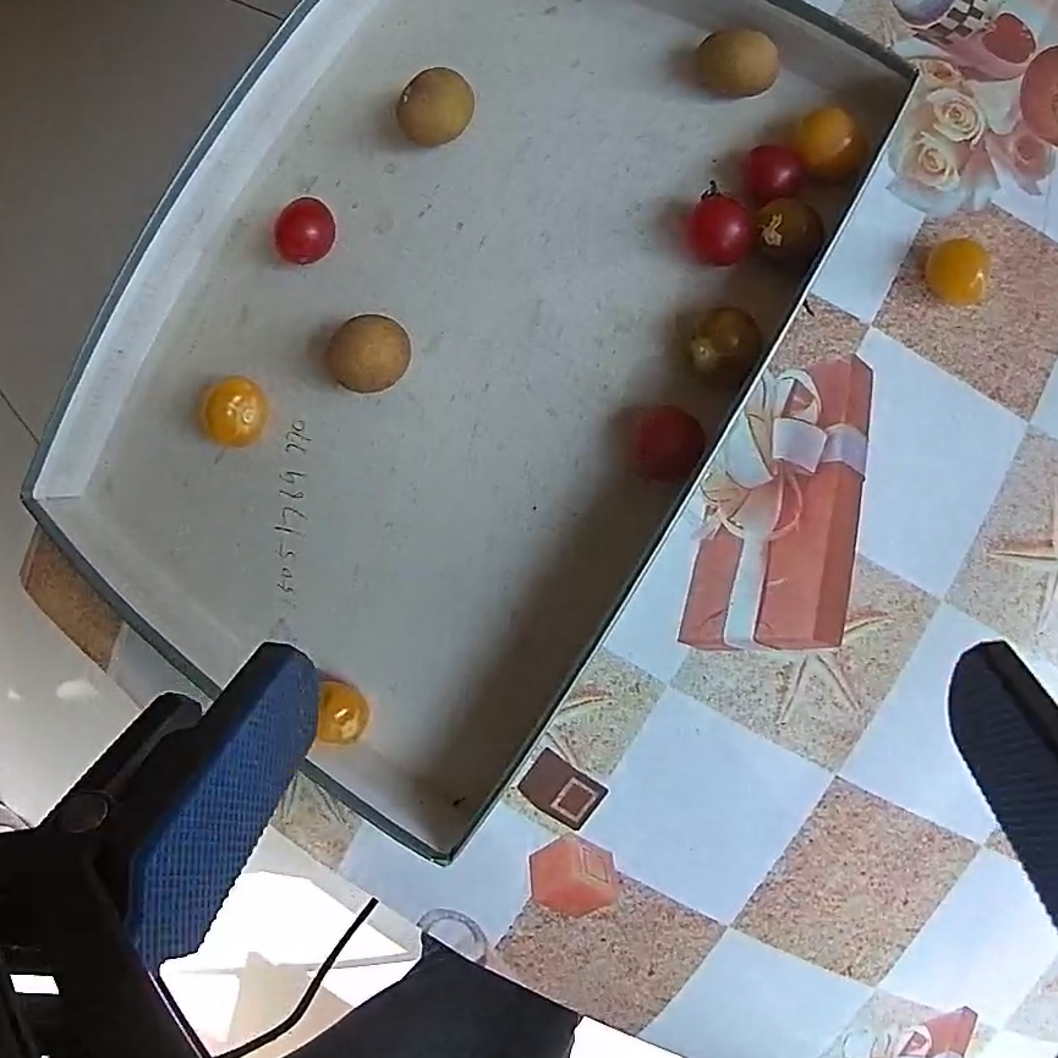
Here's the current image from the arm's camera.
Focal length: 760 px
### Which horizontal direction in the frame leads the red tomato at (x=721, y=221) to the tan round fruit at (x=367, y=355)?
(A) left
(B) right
(A) left

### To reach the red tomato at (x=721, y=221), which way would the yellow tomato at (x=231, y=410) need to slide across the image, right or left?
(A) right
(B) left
(A) right

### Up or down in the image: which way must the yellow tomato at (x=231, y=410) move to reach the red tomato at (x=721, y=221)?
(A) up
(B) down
(A) up

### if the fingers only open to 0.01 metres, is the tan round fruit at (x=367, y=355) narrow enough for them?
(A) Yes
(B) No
(B) No

